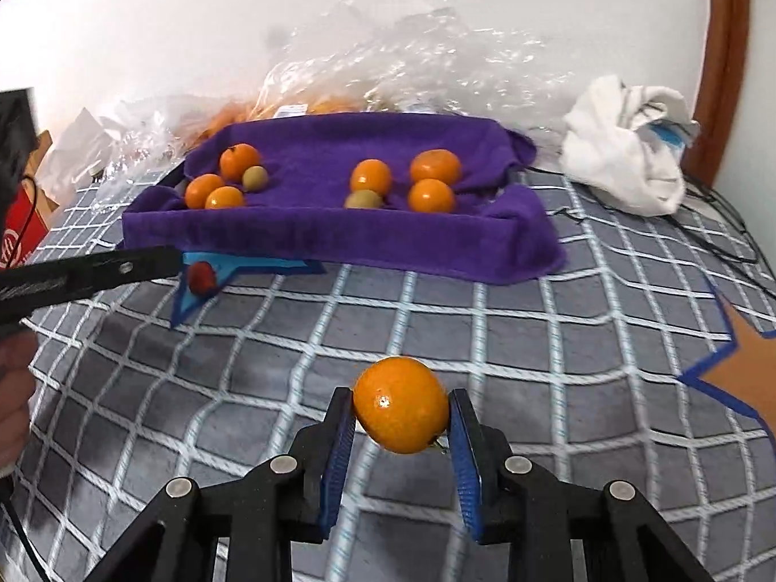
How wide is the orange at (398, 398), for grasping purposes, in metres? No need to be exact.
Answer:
~0.03 m
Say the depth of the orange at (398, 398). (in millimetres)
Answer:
~103 mm
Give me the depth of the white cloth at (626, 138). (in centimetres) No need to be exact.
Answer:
~23 cm
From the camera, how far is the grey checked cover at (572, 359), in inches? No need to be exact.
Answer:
~7 in
